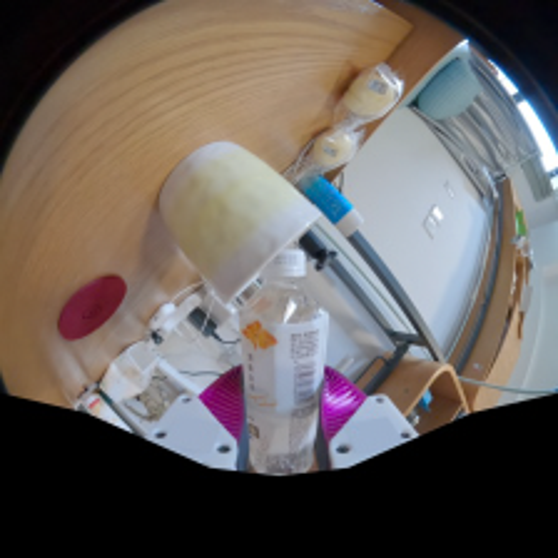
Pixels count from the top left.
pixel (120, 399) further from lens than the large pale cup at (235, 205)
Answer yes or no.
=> yes
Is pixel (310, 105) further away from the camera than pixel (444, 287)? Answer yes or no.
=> no
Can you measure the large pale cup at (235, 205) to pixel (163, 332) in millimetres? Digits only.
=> 371
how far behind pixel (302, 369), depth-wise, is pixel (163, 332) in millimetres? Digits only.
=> 274
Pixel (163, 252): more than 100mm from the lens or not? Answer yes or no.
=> yes
